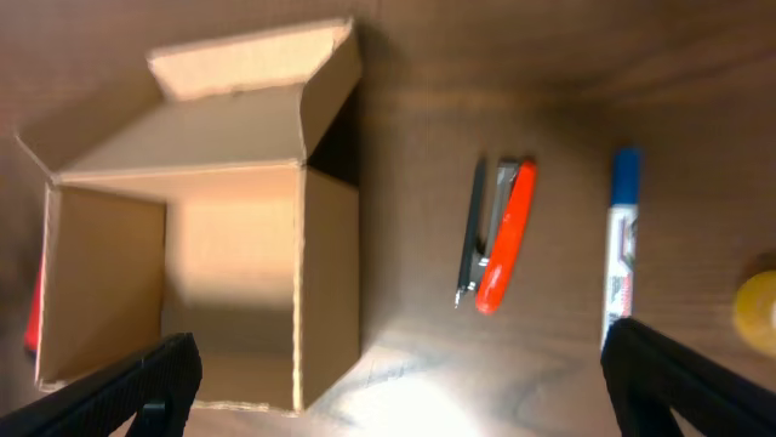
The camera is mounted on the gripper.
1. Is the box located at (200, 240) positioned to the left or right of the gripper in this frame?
Left
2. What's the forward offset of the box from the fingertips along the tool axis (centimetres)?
23.0 centimeters
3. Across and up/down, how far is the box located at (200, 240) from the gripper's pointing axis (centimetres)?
Left 16.2 centimeters, then down 9.0 centimeters
